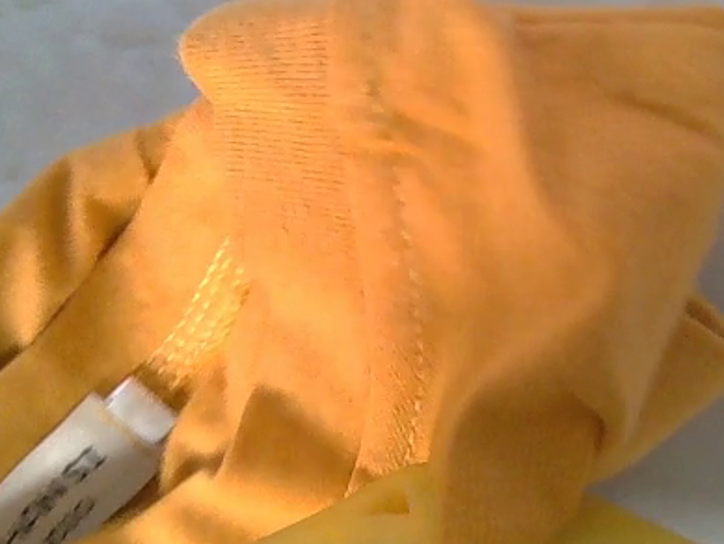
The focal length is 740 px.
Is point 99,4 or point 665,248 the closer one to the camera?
point 665,248

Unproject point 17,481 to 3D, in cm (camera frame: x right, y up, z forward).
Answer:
(-5.3, -3.2, 12.2)

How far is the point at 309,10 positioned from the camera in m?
0.087

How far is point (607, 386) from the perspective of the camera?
0.067 meters

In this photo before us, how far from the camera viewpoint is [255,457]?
11.1 centimetres

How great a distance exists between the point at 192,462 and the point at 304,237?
0.162 ft

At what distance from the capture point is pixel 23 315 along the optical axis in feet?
0.399

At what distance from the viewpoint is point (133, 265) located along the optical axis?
0.123 m

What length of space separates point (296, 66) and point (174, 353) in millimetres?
58

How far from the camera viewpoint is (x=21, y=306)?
0.398 ft

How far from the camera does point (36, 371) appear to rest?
123 mm

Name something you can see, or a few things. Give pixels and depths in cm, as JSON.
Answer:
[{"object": "white tag", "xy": [26, 513], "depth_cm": 12.3}, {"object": "shirt", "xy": [453, 261], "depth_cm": 7.8}]

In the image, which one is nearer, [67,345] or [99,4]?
[67,345]

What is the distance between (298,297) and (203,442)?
3.7 centimetres

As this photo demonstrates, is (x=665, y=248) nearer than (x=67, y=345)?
Yes

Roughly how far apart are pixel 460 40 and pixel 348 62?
13 mm

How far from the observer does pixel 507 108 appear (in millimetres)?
74

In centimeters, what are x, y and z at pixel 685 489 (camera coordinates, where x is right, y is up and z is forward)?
(4.6, -3.1, 10.1)
